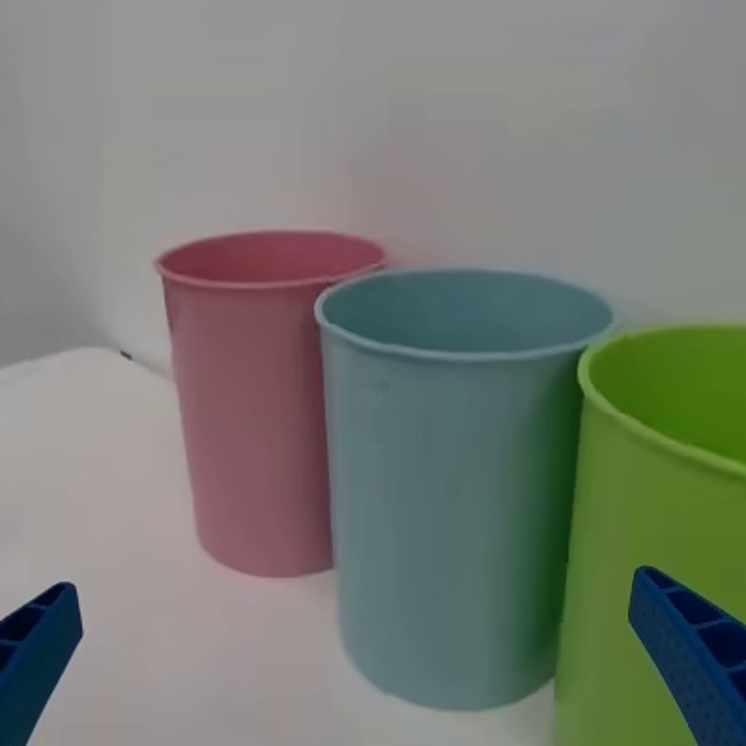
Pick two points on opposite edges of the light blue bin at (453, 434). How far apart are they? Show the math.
Real size ≈ 26.6 cm
Edges: (464, 270), (464, 709)
Apparent size = 709 − 270 = 439 px
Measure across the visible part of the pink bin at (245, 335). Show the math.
Real size ≈ 26.7 cm
Edges: (271, 230), (271, 574)
Apparent size = 574 − 230 = 344 px
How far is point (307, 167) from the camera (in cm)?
60.3
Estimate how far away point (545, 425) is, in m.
0.353
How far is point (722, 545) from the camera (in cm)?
25.2
